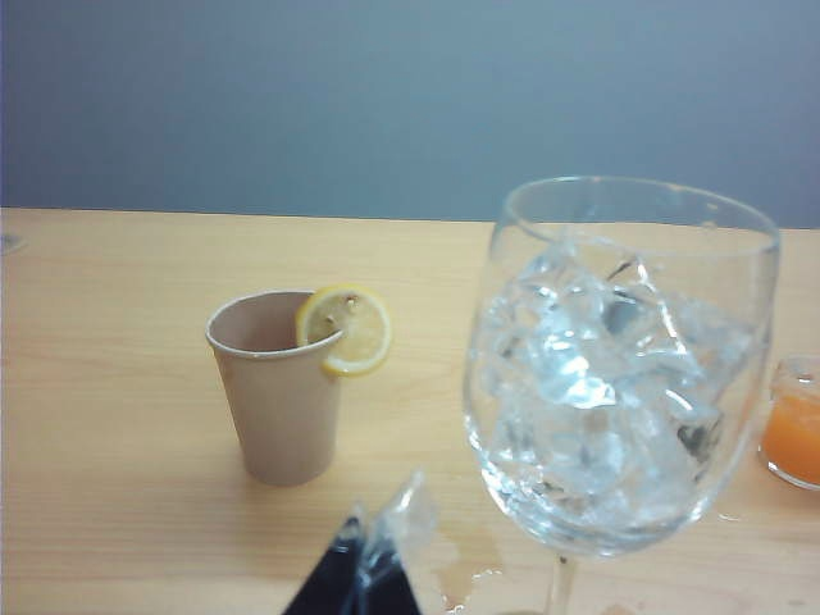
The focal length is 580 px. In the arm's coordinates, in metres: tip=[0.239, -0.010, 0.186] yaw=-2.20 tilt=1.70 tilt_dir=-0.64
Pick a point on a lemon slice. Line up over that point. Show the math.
Lemon slice: at (349, 328)
Spot straight below the gripper: below the image
Error right in the image ≈ -0.030 m
Error up in the image ≈ 0.202 m
Image right, in the arm's axes = (cos(yaw), sin(yaw)) = (cos(-2.20), sin(-2.20)) = (-0.589, -0.808)
Image up, in the arm's axes = (-sin(yaw), cos(yaw)) = (0.808, -0.589)
Move = error right × image right + error up × image up = -0.030 × (-0.589, -0.808) + 0.202 × (0.808, -0.589) = (0.181, -0.095) m
Goal = tip + move = (0.239, -0.010) + (0.181, -0.095) = (0.420, -0.105) m
Distance to move = √(0.181² + (-0.095)²) = 0.204 m
Lined up before moving (within 0.02 m)? 0.204 ≥ 0.02, so no
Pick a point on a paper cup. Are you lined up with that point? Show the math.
Paper cup: at (279, 391)
Spot straight below the gripper: below the image
Error right in the image ≈ -0.062 m
Error up in the image ≈ 0.181 m
Image right, in the arm's axes = (cos(yaw), sin(yaw)) = (cos(-2.20), sin(-2.20)) = (-0.589, -0.808)
Image up, in the arm's axes = (-sin(yaw), cos(yaw)) = (0.808, -0.589)
Move = error right × image right + error up × image up = -0.062 × (-0.589, -0.808) + 0.181 × (0.808, -0.589) = (0.183, -0.057) m
Goal = tip + move = (0.239, -0.010) + (0.183, -0.057) = (0.422, -0.067) m
Distance to move = √(0.183² + (-0.057)²) = 0.192 m
Lined up (within 0.02 m)? 0.192 ≥ 0.02, so no
